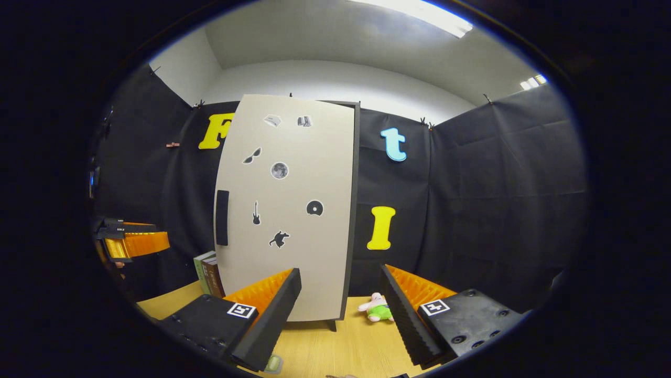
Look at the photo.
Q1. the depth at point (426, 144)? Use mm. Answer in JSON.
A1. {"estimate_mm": 1057}

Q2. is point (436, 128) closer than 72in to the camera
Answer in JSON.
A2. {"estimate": true}

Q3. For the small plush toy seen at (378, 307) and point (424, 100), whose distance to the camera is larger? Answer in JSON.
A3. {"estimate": "point (424, 100)"}

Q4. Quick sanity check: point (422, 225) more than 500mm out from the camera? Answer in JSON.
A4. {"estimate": true}

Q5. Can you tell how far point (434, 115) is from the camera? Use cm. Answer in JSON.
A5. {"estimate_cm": 116.2}

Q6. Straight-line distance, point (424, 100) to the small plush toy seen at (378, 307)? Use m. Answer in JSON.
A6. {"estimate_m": 1.781}

